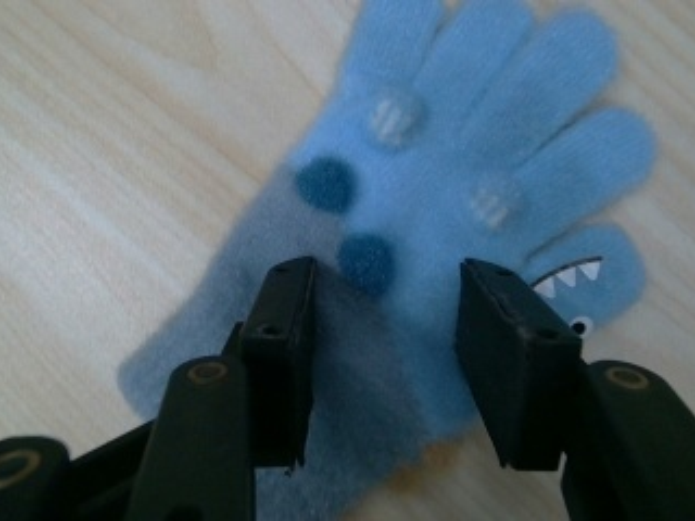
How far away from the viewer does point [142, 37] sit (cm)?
around 11.7 cm
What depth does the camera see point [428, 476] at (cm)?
around 11.1 cm
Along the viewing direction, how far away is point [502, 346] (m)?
around 0.073 m
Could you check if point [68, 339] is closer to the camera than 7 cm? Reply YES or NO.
NO
